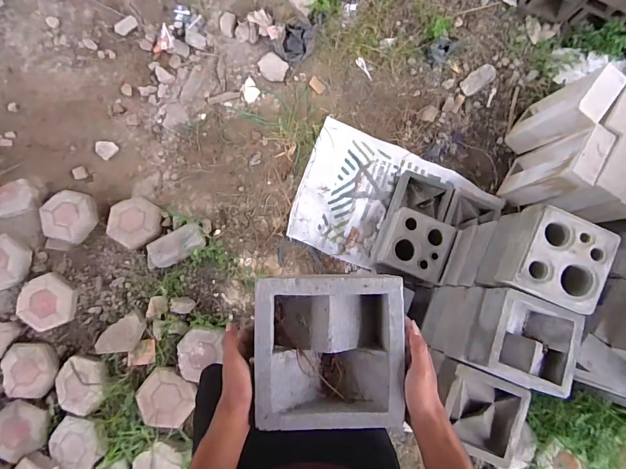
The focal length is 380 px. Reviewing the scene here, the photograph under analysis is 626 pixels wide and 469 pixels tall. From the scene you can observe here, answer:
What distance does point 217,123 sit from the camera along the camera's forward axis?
5.387 ft

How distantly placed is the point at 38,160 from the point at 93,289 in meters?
0.620

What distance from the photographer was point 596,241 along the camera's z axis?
0.901m

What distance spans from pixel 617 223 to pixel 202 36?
1.775m

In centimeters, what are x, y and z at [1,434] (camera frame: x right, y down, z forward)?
(-112.3, 72.3, 135.6)

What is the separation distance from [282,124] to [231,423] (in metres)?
1.310

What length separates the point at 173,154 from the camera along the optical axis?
1.639 m

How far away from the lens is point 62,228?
152.1 cm

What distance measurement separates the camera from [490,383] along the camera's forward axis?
3.321 ft

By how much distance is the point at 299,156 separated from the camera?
5.194 feet

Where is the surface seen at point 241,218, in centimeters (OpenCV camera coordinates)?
(-28.9, -6.3, 153.0)

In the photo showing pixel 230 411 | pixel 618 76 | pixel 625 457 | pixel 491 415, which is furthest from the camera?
pixel 625 457

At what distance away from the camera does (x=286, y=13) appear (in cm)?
164.1

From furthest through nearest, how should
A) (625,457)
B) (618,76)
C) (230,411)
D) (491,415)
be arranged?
(625,457), (618,76), (491,415), (230,411)

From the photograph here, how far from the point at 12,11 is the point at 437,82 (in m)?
1.924

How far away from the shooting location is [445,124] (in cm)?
164.2

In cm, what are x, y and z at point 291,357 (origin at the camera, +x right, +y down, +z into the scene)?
(-3.0, 17.0, 52.6)

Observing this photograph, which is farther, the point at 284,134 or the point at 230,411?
the point at 284,134

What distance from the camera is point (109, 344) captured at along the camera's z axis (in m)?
1.420

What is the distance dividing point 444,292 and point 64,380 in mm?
1389

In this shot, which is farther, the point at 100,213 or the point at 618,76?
the point at 100,213

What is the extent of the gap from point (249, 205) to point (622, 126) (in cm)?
132.1

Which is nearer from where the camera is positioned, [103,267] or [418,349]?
[418,349]
